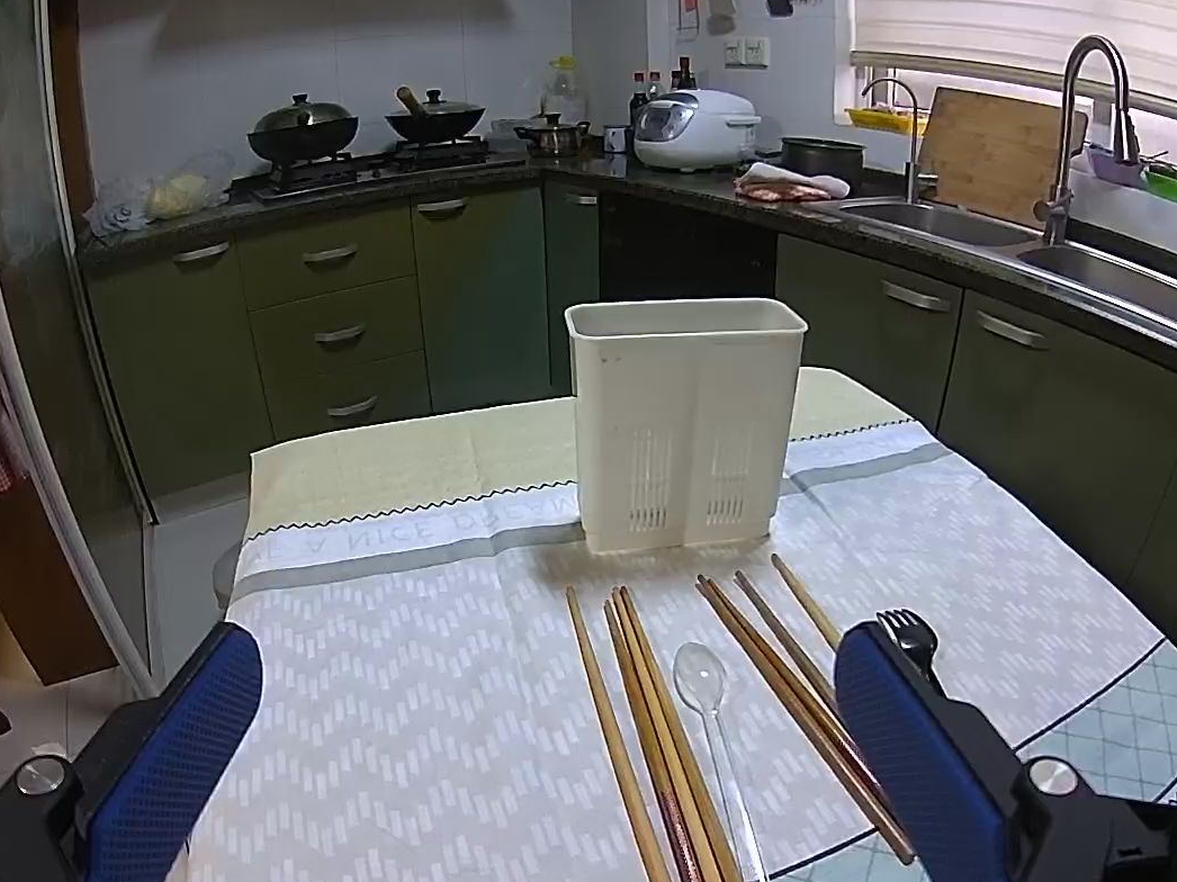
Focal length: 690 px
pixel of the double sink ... (x=1094, y=264)
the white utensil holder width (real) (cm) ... 14
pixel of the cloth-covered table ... (x=385, y=748)
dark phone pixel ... not in view
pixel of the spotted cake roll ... not visible
